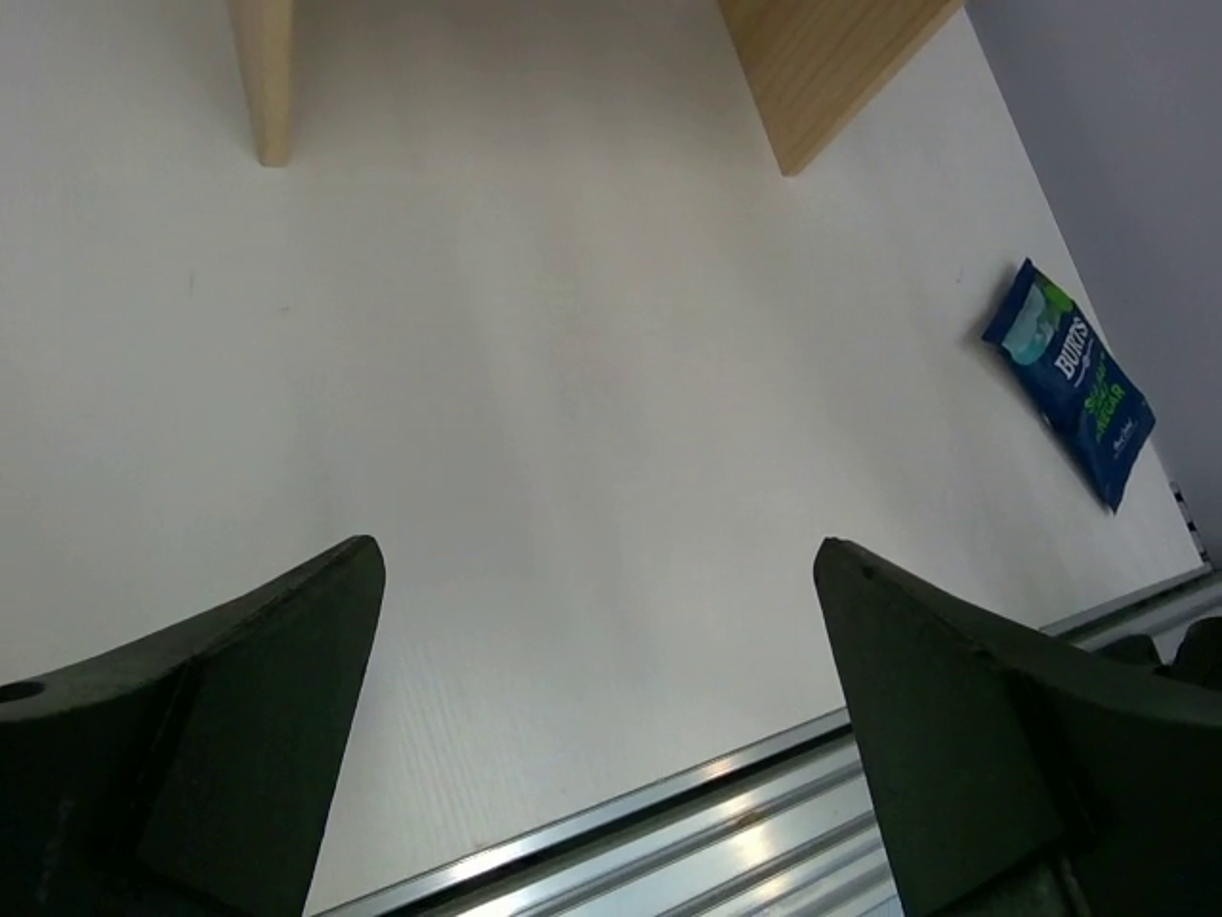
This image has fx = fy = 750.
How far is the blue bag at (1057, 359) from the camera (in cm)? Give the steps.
Actual size ≈ 18.6 cm
Edge pixels: (1009, 293), (1133, 463)
Size in the image = √((1133 - 1009)² + (463 - 293)²) = 210 px
Distance = focal length · actual size / size in the image = 750 · 18.6 / 210 = 66.4 cm
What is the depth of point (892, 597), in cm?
11.4
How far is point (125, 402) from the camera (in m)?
0.359
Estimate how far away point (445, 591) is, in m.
0.394
